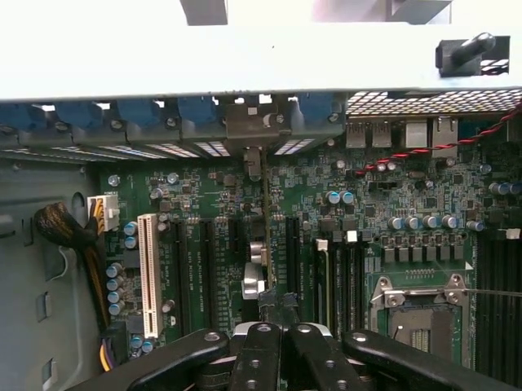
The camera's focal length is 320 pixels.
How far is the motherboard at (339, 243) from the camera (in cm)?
23.5
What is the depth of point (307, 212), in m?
0.23
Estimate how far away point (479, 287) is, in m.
0.24
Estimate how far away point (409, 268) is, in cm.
23.7
